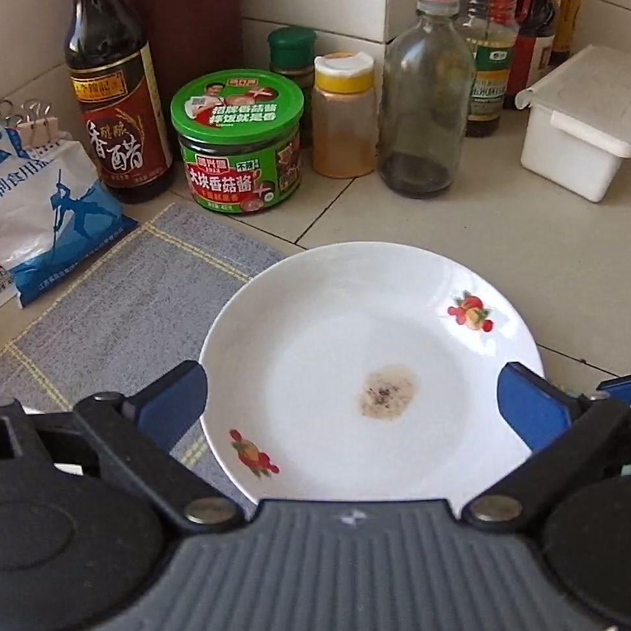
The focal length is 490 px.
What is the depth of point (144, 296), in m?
0.31
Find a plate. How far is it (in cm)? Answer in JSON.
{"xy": [352, 366], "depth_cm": 27.9}
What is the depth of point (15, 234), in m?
0.29
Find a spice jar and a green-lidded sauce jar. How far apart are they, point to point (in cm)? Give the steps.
Spice jar: at (342, 98), depth: about 36.4 cm
Green-lidded sauce jar: at (236, 121), depth: about 33.2 cm
Gap in the image plane: about 7.9 cm
Depth gap = 36.4 - 33.2 = 3.2 cm
Distance = sqrt(gap in the image plane^2 + depth gap^2) = sqrt(7.9^2 + 3.2^2) = 8.5 cm
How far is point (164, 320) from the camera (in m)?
0.30
